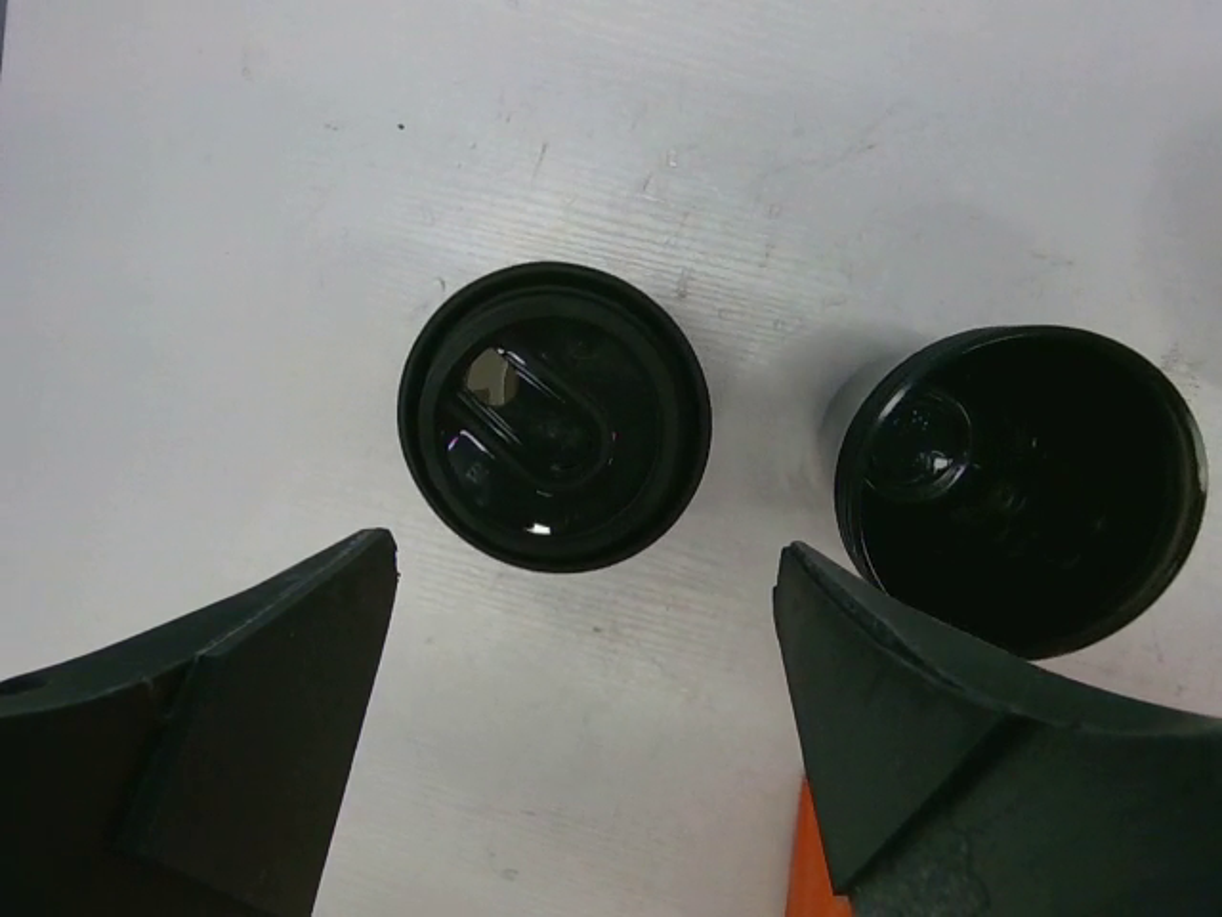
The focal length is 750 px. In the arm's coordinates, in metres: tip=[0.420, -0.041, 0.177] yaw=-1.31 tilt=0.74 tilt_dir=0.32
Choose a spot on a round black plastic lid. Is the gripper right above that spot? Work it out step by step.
Round black plastic lid: pixel (558, 415)
Where the gripper would land: (604, 498)
Gap right in the image ≈ -0.012 m
Gap up in the image ≈ 0.023 m
Image right, in the arm's axes = (cos(yaw), sin(yaw)) = (cos(-1.31), sin(-1.31)) = (0.258, -0.966)
Image up, in the arm's axes = (-sin(yaw), cos(yaw)) = (0.966, 0.258)
Move = gap right × image right + gap up × image up = -0.012 × (0.258, -0.966) + 0.023 × (0.966, 0.258) = (0.019, 0.018) m
New position = tip + move = (0.420, -0.041) + (0.019, 0.018) = (0.439, -0.023) m
Length of the move = √(0.019² + 0.018²) = 0.026 m
Lined up (within 0.02 m)? 0.026 ≥ 0.02, so no
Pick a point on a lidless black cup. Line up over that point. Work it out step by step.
Lidless black cup: pixel (1020, 467)
Where the gripper would land: (604, 498)
Gap right in the image ≈ 0.138 m
Gap up in the image ≈ 0.002 m
Image right, in the arm's axes = (cos(yaw), sin(yaw)) = (cos(-1.31), sin(-1.31)) = (0.258, -0.966)
Image up, in the arm's axes = (-sin(yaw), cos(yaw)) = (0.966, 0.258)
Move = gap right × image right + gap up × image up = 0.138 × (0.258, -0.966) + 0.002 × (0.966, 0.258) = (0.038, -0.133) m
New position = tip + move = (0.420, -0.041) + (0.038, -0.133) = (0.458, -0.174) m
Length of the move = √(0.038² + (-0.133)²) = 0.138 m
Already lined up (within 0.02 m)? 0.138 ≥ 0.02, so no
